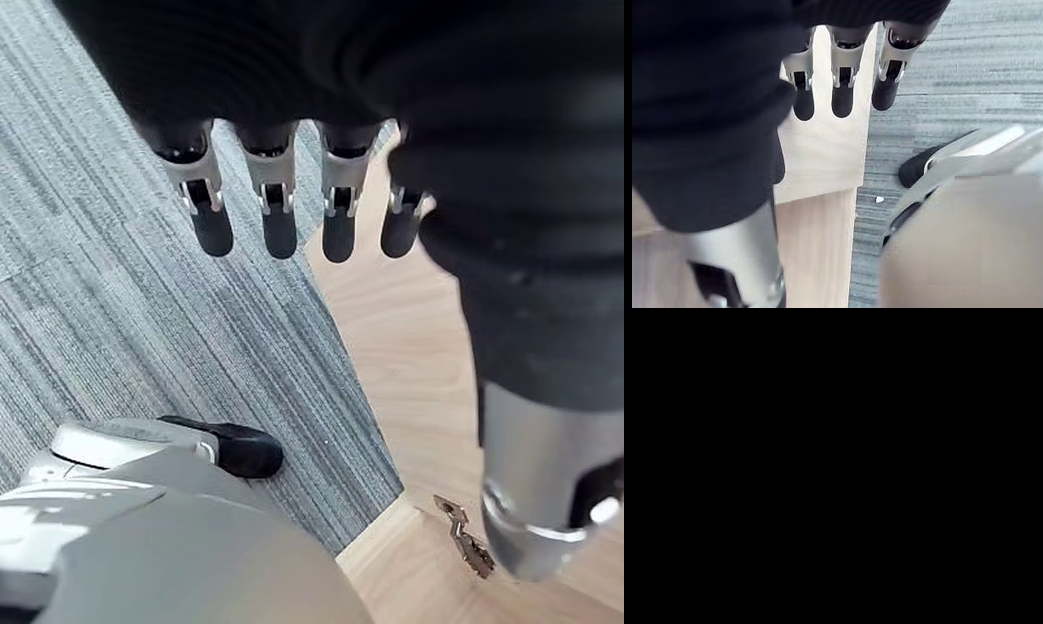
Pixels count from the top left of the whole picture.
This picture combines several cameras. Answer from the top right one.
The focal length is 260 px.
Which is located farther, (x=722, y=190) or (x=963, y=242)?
(x=963, y=242)

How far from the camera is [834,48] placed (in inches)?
5.81

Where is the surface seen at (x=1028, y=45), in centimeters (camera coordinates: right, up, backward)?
(37.4, 21.2, -56.3)

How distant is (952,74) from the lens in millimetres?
588

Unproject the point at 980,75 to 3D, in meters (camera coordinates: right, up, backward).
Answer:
(0.290, 0.160, -0.576)

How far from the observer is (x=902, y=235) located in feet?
0.342

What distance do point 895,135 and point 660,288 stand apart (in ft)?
1.719

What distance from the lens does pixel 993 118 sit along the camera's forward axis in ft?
1.853

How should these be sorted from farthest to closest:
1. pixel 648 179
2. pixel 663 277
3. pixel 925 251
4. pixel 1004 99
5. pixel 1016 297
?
pixel 1004 99 > pixel 663 277 > pixel 925 251 > pixel 1016 297 > pixel 648 179

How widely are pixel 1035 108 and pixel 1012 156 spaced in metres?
0.524

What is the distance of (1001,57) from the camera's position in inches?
22.48

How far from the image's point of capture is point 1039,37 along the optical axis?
0.560 metres

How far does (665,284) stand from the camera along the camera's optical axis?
0.163 m

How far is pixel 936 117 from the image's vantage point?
1.927ft

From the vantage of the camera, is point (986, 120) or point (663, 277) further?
point (986, 120)

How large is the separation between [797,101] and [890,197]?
0.469 m

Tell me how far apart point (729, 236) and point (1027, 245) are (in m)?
0.085

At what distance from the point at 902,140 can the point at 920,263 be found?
0.526 meters

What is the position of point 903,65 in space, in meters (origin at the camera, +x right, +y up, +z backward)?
(0.036, 0.048, -0.150)

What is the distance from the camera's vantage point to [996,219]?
0.301 ft

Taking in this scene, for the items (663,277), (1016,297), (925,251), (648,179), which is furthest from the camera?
(663,277)

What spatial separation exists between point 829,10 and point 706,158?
0.047m
